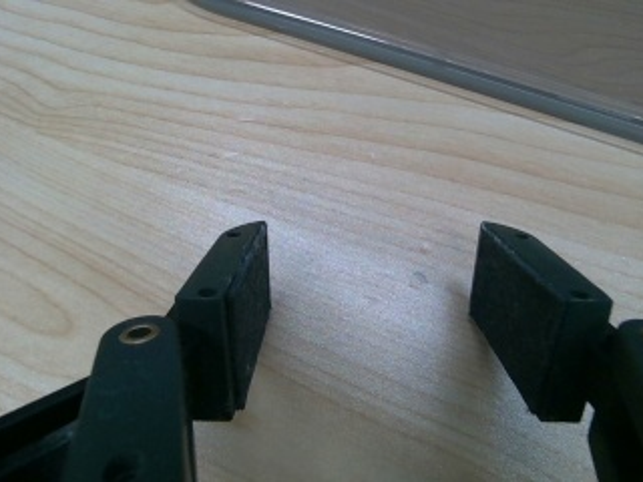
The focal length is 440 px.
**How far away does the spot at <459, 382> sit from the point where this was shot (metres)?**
approx. 0.098 m

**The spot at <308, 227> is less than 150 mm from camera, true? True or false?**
true

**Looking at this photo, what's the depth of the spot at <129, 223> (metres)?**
approx. 0.122 m

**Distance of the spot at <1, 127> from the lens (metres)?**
approx. 0.142 m

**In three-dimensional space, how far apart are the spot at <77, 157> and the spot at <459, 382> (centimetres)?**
approx. 12.5 cm

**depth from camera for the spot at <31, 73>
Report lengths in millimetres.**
approx. 154 mm

